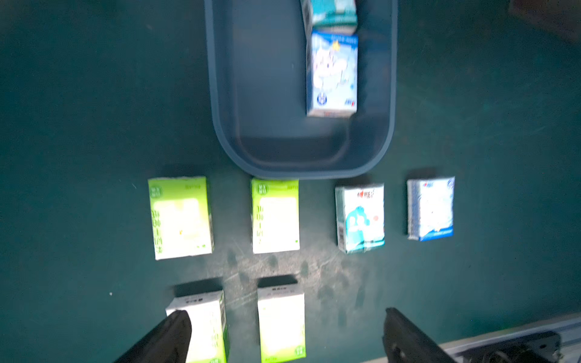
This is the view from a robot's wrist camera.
From the lens, pixel (311, 161) is about twenty-four centimetres away.
From the lens, pixel (413, 334) is about seven centimetres away.
From the lens, pixel (196, 279) is about twenty-three centimetres away.
From the lens, pixel (107, 221) is about twenty centimetres away.
